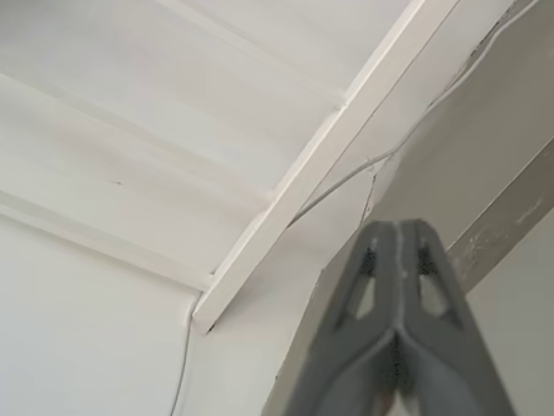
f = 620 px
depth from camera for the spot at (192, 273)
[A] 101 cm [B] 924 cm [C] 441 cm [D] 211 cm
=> [A]
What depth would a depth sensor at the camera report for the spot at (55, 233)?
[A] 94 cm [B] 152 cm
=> [A]
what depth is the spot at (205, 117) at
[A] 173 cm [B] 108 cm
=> [B]
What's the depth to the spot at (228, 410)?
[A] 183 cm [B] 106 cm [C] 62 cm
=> [B]
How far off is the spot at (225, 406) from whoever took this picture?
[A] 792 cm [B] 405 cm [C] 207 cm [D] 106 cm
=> [D]
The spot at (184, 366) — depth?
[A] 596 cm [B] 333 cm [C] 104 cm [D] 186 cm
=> [C]
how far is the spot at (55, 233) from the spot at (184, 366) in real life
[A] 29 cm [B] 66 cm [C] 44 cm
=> [A]
